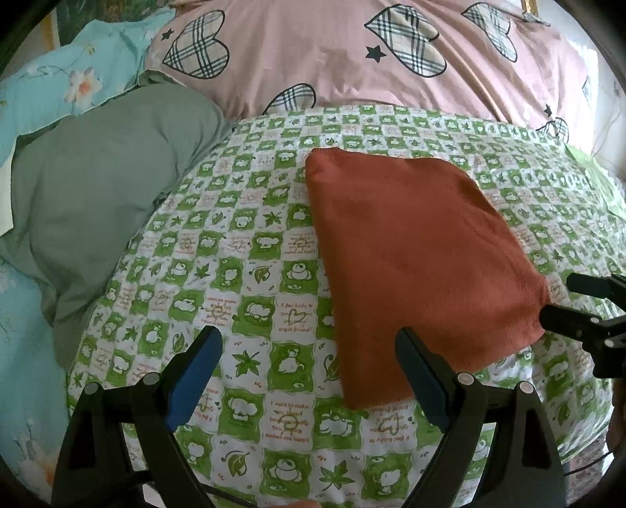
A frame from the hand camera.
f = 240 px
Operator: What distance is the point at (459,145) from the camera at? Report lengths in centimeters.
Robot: 38.8 centimeters
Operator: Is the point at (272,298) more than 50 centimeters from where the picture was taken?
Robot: no
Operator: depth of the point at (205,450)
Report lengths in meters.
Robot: 0.144 meters
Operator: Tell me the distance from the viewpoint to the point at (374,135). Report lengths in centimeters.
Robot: 41.5 centimeters
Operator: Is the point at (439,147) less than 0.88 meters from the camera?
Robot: yes
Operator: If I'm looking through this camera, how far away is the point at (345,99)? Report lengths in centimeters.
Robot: 47.2 centimeters
